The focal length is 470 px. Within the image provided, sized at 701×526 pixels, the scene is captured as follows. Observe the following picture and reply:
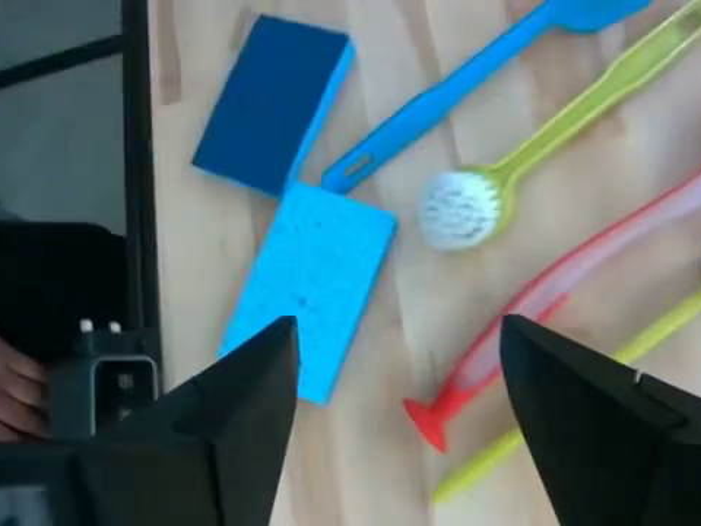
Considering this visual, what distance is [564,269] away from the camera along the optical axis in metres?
0.22

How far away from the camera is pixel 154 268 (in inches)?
11.52

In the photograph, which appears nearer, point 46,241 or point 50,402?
point 50,402

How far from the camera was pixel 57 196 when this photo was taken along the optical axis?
1.34 meters

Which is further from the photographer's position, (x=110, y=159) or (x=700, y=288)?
(x=110, y=159)

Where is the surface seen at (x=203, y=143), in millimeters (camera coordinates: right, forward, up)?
(-88, 289, 72)

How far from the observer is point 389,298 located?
0.25 metres

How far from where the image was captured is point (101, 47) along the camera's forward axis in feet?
4.60

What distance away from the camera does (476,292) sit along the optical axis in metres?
0.24

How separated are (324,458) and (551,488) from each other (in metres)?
0.18

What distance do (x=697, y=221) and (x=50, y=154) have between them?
61.52 inches

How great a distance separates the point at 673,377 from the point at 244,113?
26.7 cm

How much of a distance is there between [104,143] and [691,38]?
1406 mm

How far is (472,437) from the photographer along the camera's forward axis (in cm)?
23.1

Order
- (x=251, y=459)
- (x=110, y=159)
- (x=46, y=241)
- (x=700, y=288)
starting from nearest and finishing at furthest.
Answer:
(x=251, y=459), (x=700, y=288), (x=46, y=241), (x=110, y=159)

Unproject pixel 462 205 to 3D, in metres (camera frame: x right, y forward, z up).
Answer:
(0.052, 0.221, 0.027)

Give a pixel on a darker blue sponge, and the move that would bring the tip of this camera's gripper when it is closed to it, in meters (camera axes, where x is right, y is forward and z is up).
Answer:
(272, 101), offset (-0.060, 0.175, 0.114)

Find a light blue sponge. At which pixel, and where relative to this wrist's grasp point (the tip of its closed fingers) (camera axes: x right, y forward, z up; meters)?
(310, 298), offset (-0.035, 0.141, 0.000)

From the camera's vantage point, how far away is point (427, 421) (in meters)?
0.22
